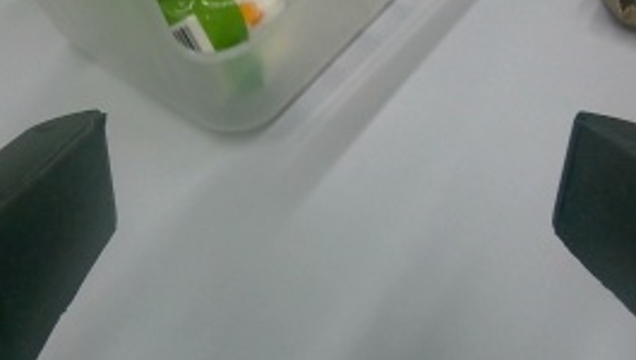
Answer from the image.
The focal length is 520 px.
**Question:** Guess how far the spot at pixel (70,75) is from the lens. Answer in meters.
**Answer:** 0.234 meters

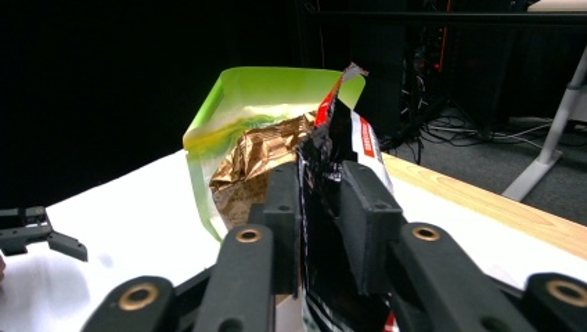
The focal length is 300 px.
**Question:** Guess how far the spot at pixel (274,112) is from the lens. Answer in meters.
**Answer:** 0.248 meters

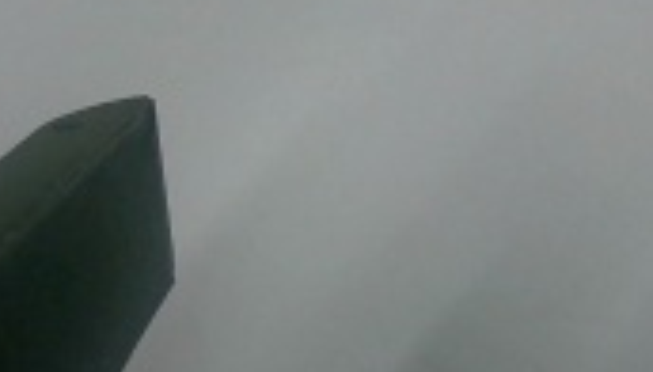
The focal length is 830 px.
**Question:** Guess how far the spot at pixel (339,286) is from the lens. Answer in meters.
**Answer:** 0.139 meters

